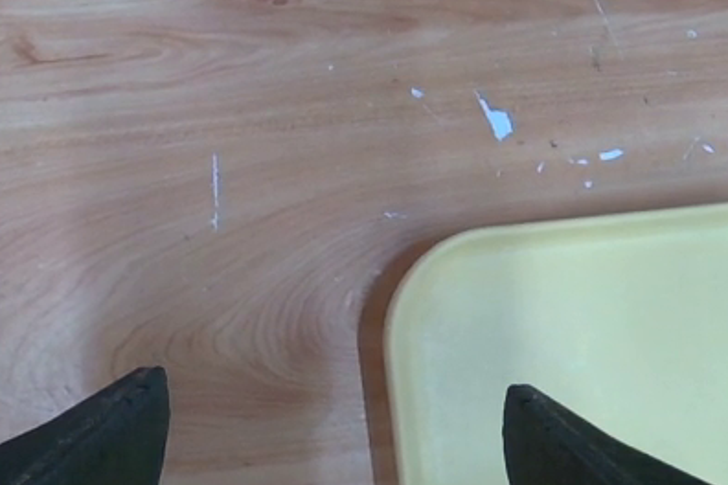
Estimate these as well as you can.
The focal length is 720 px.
Q: lateral offset of the yellow rectangular tray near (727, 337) from the end effector's fingertips.
A) right 134 millimeters
B) left 134 millimeters
=> A)
How far in front of the end effector tip, along its axis, is the yellow rectangular tray?
A) 155 millimeters
B) 71 millimeters
=> B)
